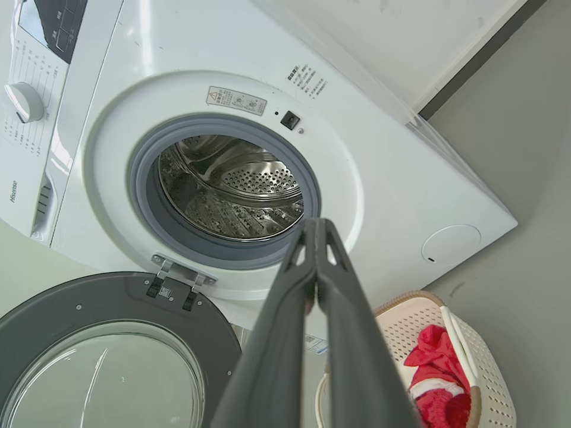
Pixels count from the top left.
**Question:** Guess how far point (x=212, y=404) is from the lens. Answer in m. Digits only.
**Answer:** 0.551

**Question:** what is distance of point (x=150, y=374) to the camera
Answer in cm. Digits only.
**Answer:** 54.2

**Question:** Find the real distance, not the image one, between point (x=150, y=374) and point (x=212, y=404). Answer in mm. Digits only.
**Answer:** 125

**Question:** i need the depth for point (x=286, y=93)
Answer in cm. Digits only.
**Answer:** 39.5

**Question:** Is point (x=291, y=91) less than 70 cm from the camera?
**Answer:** Yes.

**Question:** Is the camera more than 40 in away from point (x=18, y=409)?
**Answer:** No.

